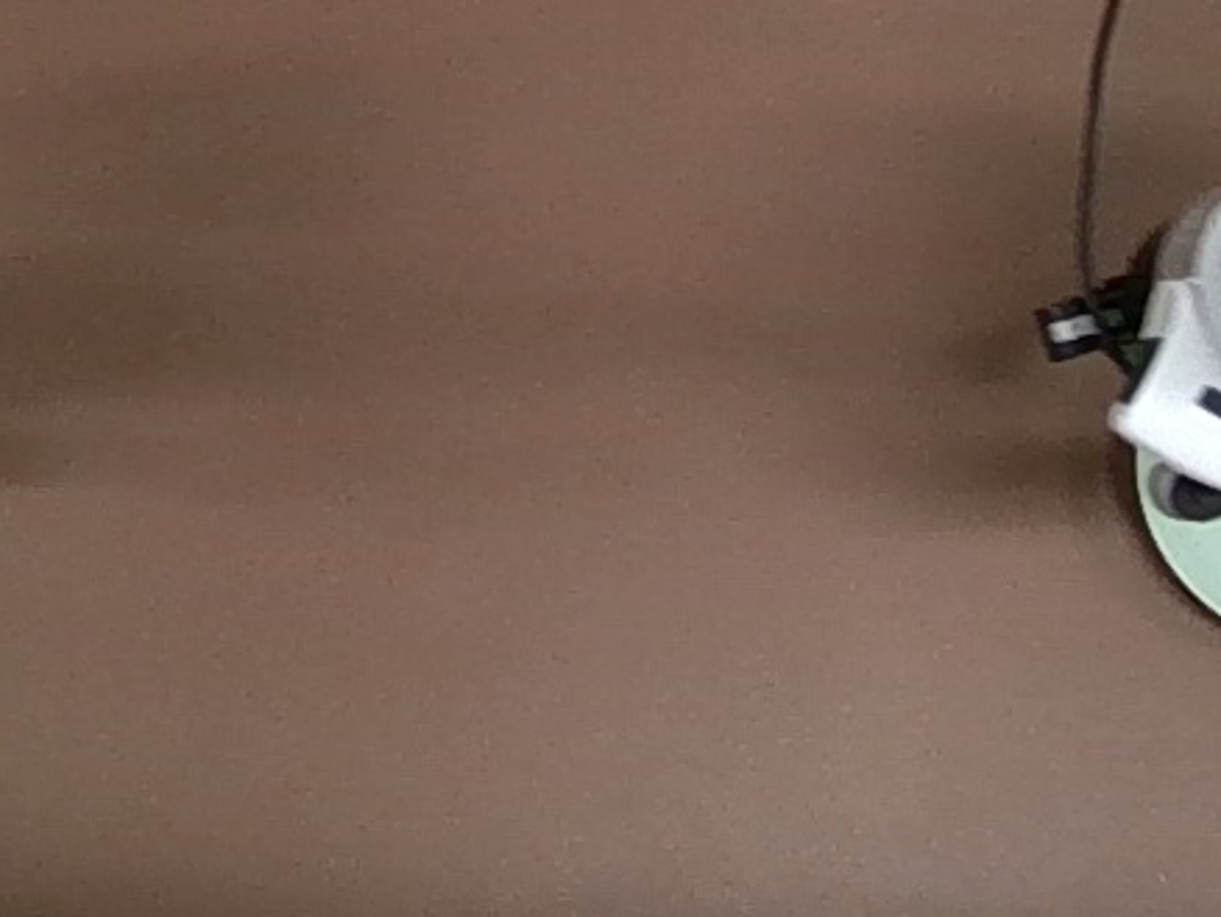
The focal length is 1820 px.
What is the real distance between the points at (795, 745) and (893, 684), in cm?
6.6
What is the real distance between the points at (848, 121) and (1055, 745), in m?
0.394
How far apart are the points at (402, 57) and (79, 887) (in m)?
0.529
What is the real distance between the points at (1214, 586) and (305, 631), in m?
0.519
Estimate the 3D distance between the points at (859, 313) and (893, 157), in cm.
10.7
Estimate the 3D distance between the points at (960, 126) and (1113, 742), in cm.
38.0
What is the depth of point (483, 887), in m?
0.996
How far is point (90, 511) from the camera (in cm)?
106.4
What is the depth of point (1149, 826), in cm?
100.7
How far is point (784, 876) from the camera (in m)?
0.998
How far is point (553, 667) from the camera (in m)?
1.033
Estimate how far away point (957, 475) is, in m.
1.072
